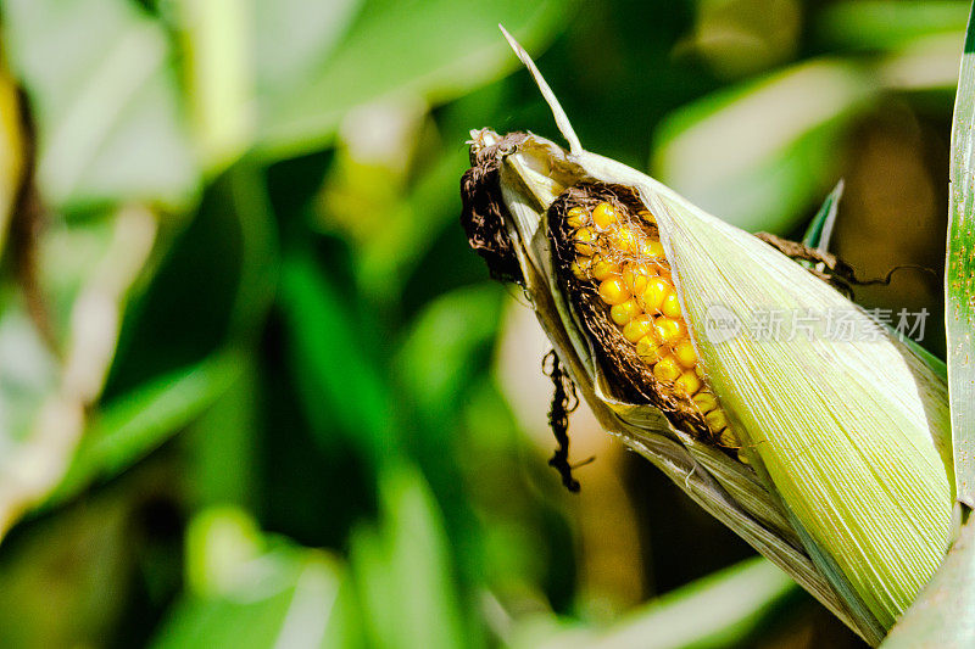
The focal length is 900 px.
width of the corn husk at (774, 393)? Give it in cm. 7.9 centimetres
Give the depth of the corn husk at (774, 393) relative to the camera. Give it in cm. 28.3 centimetres
